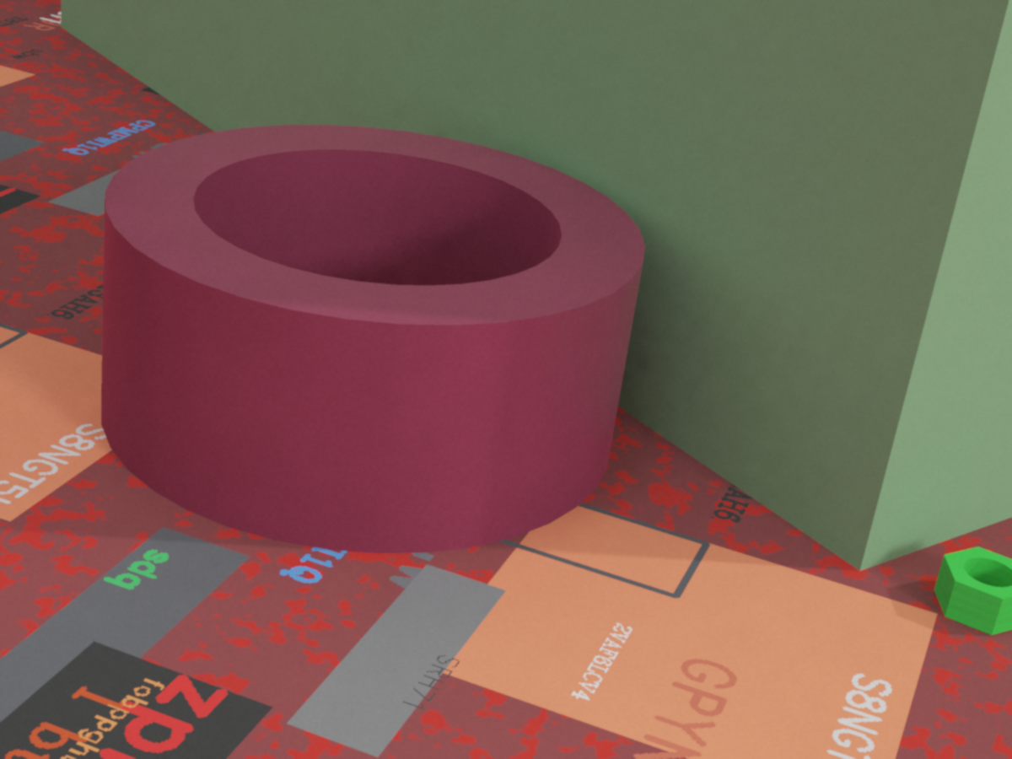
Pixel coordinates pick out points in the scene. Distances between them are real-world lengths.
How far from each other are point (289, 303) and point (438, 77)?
14.0cm

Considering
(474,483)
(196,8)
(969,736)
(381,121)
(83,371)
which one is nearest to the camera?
(969,736)

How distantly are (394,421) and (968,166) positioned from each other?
0.368ft

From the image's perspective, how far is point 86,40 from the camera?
0.586m

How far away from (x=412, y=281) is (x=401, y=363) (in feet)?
0.311

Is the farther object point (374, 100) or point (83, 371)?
point (374, 100)

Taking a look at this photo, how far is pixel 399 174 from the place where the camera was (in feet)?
1.225

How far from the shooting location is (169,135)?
1.670 feet

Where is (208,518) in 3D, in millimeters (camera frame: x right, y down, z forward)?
(-57, 27, 313)

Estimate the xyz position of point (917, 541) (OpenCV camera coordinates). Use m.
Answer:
(0.085, 0.033, 0.335)

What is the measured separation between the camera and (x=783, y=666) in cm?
29.3

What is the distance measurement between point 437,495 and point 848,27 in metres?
0.117

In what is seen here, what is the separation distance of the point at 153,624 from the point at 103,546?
0.026 metres

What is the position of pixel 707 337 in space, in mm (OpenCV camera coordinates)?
(43, -9, 350)

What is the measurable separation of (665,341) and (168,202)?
0.368 ft

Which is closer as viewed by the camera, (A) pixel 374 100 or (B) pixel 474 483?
(B) pixel 474 483

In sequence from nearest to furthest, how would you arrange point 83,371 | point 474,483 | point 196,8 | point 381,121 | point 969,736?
point 969,736
point 474,483
point 83,371
point 381,121
point 196,8

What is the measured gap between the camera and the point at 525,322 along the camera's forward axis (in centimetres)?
29.8

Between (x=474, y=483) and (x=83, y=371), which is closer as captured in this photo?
(x=474, y=483)

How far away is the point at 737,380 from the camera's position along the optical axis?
1.132 ft

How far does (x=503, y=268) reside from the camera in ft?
1.215

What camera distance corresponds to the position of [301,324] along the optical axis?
0.948 feet

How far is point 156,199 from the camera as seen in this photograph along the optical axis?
327 millimetres
